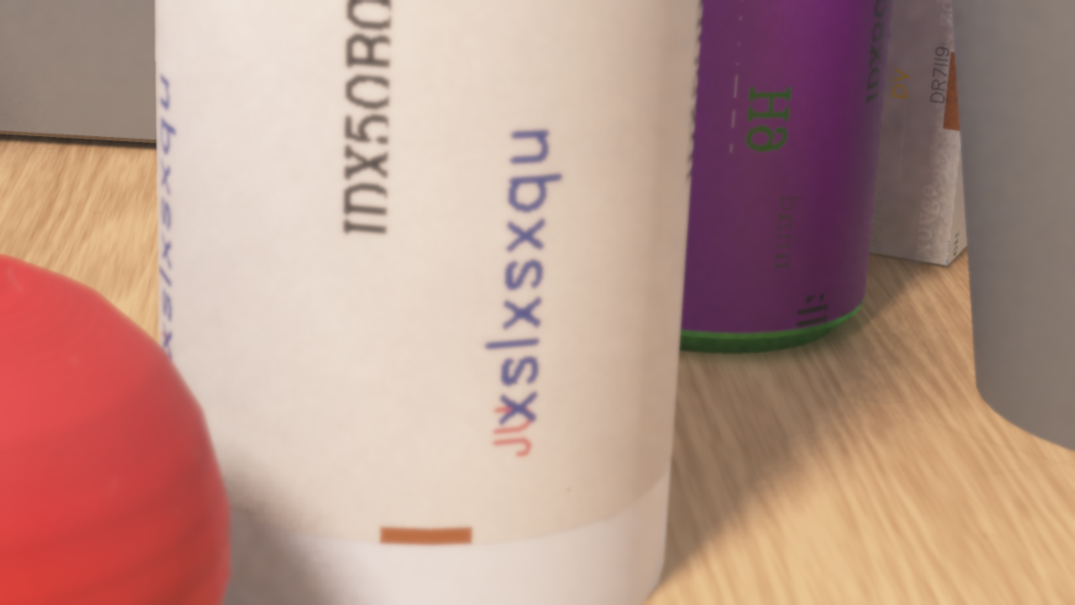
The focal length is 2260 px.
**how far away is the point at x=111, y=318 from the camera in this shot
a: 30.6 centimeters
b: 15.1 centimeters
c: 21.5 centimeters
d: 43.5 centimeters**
c

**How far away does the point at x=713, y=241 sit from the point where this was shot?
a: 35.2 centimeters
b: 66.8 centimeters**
a

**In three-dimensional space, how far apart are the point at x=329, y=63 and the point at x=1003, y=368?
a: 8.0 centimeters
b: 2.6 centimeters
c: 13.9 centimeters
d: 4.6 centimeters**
c

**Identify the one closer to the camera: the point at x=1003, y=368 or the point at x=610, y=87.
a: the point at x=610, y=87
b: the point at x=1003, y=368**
a

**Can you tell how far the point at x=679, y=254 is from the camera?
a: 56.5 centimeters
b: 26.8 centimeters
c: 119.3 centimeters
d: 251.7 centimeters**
b

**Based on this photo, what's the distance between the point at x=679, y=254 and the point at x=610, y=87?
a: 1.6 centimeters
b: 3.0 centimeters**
b

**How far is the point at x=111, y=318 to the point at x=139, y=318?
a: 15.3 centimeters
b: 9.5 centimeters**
a

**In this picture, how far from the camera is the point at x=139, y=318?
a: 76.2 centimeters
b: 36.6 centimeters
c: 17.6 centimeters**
b

